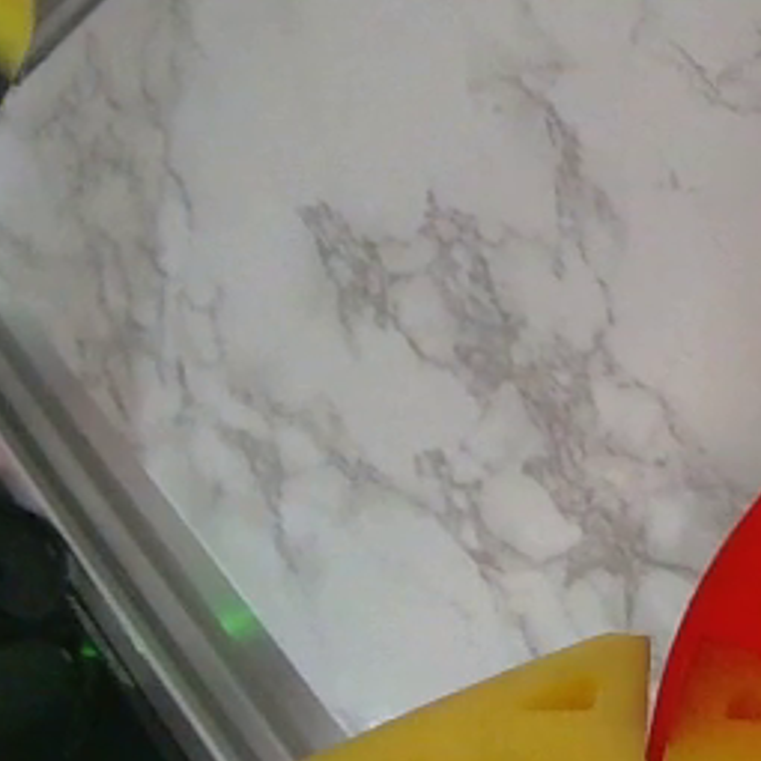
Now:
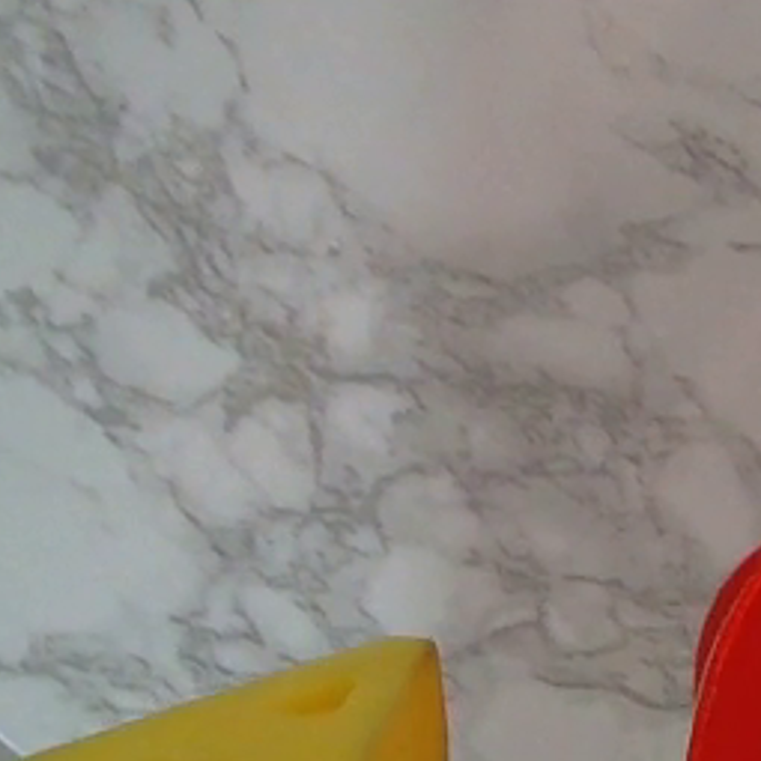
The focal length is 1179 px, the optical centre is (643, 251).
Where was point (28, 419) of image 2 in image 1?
[428, 549]
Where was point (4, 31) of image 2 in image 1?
[445, 251]
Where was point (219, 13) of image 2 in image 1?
[599, 259]
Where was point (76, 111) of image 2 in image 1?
[488, 321]
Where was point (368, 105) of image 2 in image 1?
[701, 350]
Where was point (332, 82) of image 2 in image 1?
[676, 327]
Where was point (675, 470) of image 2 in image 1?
out of view
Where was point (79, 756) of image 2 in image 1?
on the gripper
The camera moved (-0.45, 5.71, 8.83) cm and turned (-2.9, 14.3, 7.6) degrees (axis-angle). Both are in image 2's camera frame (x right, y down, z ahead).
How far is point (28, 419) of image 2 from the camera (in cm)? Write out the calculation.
Same point in image 1: (428, 549)
Lens distortion: small
Without the rotation = (428, 549) rotated by (2.9, -14.3, -7.6) degrees = (150, 554)
Parallax in y = 554 - 419 = 135 px
Pixels from centre = 554 - 251 = 303 px
Depth = (focal length * move down - pixels from centre * move ahead) / parallax = (1179 * 5.71 - 303 * 8.83) / 135 = (6732.09 - 2675.49) / 135 = 4056.6 / 135 = 30.0 cm
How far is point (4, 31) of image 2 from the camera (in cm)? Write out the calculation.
Same point in image 1: (445, 251)
Lens distortion: small
Without the rotation = (445, 251) rotated by (2.9, -14.3, -7.6) degrees = (121, 238)
Parallax in y = 238 - 31 = 207 px
Pixels from centre = 238 - 251 = -13 px
Depth = (focal length * move down - pixels from centre * move ahead) / parallax = (1179 * 5.71 - (-13) * 8.83) / 207 = (6732.09 - (-114.79)) / 207 = 6846.88 / 207 = 33.1 cm
